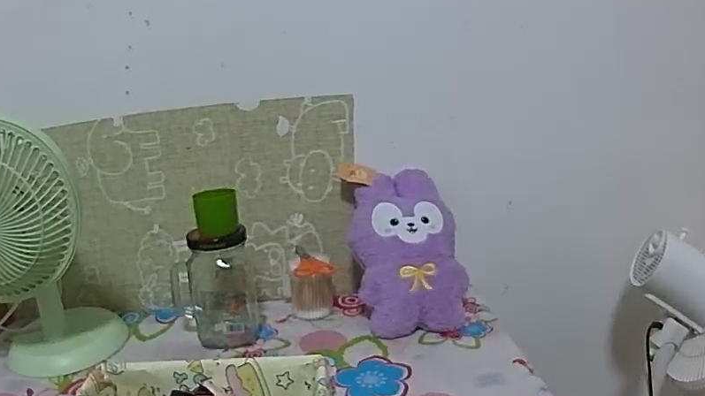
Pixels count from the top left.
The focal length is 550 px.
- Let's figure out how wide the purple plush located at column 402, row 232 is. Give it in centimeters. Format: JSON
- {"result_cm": 11.9}
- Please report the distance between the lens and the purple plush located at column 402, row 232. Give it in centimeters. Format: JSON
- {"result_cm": 65.6}
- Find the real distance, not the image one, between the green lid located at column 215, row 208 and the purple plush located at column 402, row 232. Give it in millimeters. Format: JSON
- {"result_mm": 225}
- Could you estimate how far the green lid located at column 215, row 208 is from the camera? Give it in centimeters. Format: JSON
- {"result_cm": 60.6}
